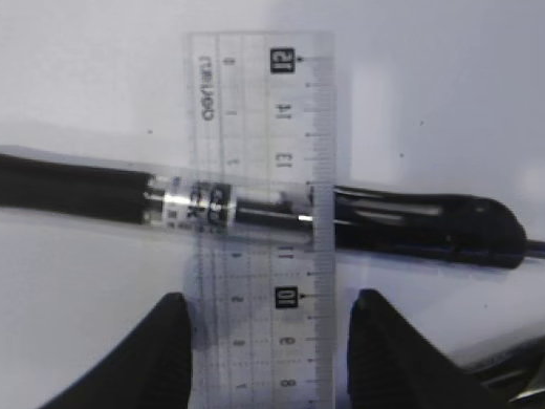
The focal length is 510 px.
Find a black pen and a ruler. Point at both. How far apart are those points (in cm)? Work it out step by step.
Black pen: at (462, 229), depth ≈ 11.5 cm
Ruler: at (260, 108), depth ≈ 10.8 cm
Gap in the image plane ≈ 5.2 cm
Depth gap = 11.5 - 10.8 = 0.7 cm
Straight-line distance = sqrt(gap in the image plane^2 + depth gap^2) = sqrt(5.2^2 + 0.7^2) = 5.2 cm
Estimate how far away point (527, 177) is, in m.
0.12
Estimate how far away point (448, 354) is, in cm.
13.0
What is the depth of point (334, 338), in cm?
12.7
